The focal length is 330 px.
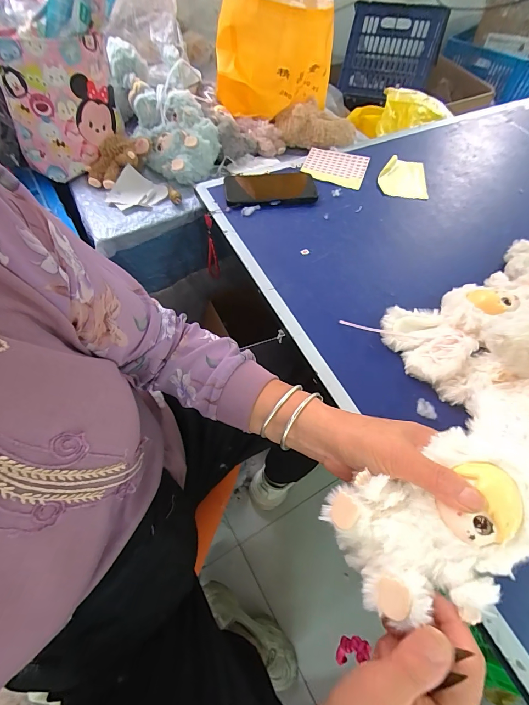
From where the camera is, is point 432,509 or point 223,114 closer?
point 432,509

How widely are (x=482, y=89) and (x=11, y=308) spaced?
6.220 feet

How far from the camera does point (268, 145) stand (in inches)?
27.55

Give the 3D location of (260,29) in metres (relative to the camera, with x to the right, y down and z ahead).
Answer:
(-0.007, -0.557, 0.577)

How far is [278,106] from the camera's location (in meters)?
0.693

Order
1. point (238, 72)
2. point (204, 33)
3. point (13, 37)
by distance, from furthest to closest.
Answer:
1. point (204, 33)
2. point (238, 72)
3. point (13, 37)

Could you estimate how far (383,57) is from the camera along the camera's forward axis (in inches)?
49.54

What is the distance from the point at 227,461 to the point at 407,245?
0.462m

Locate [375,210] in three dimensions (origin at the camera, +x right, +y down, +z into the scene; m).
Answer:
(0.197, -0.253, 0.596)

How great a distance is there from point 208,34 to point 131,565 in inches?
46.48

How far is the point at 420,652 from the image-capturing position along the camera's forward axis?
0.634 ft

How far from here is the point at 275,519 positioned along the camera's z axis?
0.814 m

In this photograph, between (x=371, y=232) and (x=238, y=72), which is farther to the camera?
(x=238, y=72)

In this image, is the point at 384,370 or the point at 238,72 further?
the point at 238,72

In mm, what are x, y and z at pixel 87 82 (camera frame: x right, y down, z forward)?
(-299, -456, 558)

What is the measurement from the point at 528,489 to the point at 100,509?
0.322 m

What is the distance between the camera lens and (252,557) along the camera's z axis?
2.540 ft

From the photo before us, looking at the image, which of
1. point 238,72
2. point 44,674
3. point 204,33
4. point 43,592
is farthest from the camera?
point 204,33

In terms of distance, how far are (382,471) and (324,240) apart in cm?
40.3

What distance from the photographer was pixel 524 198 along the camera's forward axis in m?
0.630

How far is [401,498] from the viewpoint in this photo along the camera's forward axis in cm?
25.3

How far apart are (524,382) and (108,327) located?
417 mm

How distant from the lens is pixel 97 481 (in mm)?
257
